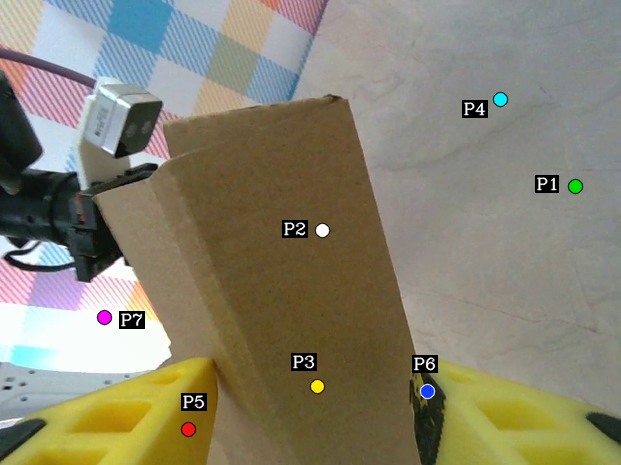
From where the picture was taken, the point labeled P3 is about 3.5 inches away.
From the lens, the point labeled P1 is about 11.1 inches away.
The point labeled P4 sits 14.0 inches from the camera.
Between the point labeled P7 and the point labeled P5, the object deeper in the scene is the point labeled P7.
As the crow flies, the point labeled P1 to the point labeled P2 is 11.1 inches.
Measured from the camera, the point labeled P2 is 3.3 inches away.
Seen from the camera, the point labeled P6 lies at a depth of 3.1 inches.
